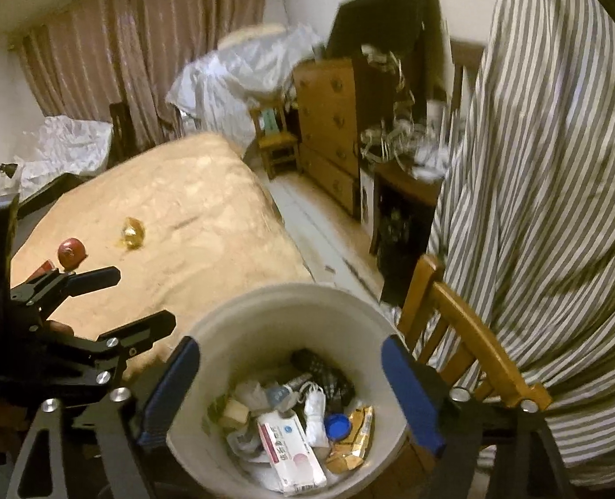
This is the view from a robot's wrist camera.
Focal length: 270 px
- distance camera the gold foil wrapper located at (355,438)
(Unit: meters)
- 0.300 meters
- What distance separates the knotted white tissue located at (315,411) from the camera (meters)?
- 0.327 meters
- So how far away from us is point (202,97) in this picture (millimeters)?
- 1760 millimeters
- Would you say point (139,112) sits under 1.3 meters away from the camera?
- no
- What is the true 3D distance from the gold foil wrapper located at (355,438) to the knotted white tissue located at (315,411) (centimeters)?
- 6.9 centimeters
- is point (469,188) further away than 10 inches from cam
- yes
